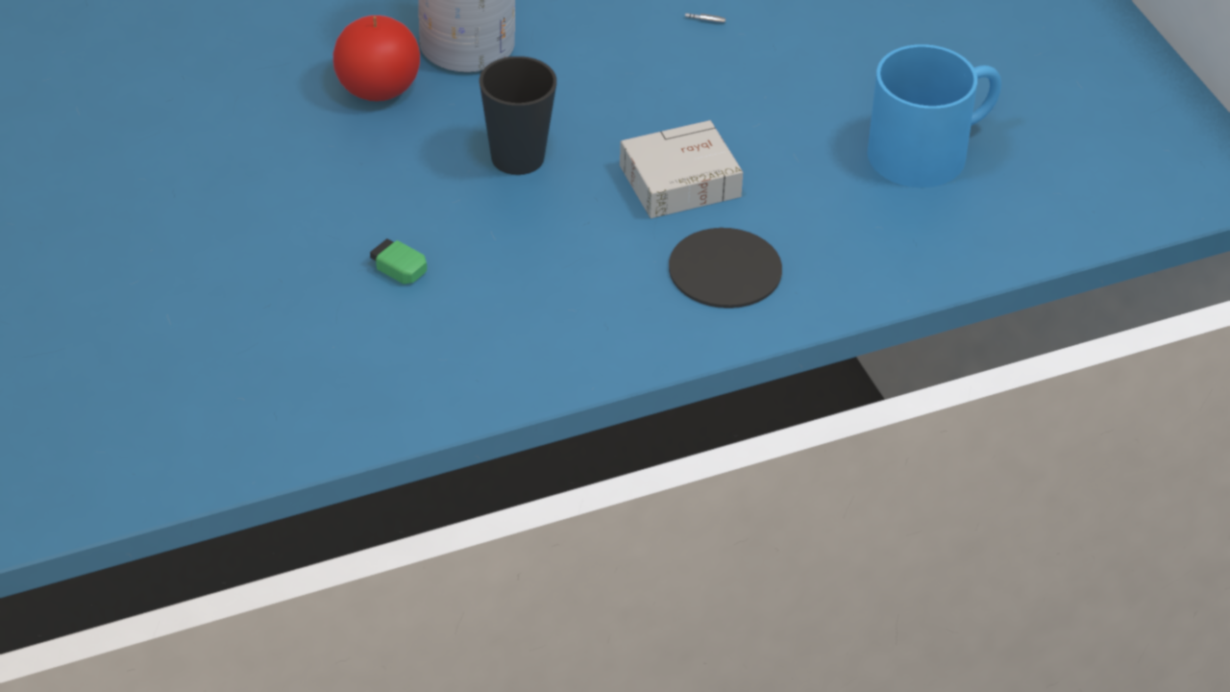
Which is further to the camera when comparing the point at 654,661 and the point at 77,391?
the point at 77,391

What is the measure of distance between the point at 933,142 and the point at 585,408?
39.9 cm

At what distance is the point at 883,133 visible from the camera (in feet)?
7.88

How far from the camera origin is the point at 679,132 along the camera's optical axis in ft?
7.93

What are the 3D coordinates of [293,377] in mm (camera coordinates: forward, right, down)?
(2238, -253, 25)

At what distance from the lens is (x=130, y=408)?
220.8 centimetres

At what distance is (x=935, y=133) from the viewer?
237.8cm

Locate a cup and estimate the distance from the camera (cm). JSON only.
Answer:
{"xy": [518, 111], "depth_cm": 235.7}

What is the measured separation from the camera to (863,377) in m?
3.45

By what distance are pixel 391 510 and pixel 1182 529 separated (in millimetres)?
1435

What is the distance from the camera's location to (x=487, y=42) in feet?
8.16

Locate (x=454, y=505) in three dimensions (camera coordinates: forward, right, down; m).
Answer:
(3.279, -0.186, 0.184)

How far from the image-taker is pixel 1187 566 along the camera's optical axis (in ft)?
6.66

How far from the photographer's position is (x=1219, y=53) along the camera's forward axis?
249.3cm

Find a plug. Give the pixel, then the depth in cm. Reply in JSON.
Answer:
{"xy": [399, 260], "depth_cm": 231.4}

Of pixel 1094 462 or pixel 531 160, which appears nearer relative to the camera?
pixel 1094 462

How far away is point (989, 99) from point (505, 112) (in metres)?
0.42

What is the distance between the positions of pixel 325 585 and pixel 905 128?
87.9 centimetres

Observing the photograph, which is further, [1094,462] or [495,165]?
[495,165]
